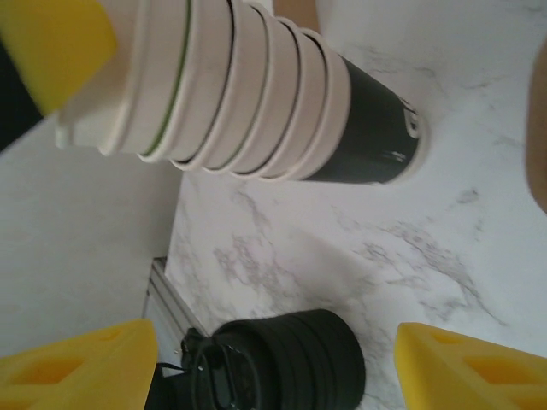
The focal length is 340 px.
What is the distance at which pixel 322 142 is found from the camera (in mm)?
164

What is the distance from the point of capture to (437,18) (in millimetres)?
239

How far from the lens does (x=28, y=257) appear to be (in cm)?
53.9

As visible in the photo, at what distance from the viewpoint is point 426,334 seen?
0.080 meters

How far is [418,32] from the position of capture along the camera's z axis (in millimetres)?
250

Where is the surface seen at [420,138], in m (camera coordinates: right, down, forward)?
(0.099, -0.046, 0.225)

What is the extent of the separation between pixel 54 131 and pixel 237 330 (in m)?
0.453

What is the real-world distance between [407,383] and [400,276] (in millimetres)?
171

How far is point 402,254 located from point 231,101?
17.6cm

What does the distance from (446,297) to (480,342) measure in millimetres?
160

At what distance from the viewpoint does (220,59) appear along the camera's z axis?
13.0 centimetres

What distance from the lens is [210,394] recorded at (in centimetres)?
22.9

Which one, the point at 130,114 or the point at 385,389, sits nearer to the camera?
the point at 130,114

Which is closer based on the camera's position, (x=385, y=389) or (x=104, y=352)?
(x=104, y=352)

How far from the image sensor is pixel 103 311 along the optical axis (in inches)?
25.38

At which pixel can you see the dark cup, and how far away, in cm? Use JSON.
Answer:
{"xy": [367, 128], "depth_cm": 18.0}

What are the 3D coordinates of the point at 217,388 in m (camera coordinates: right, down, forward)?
(-0.038, 0.124, 0.229)
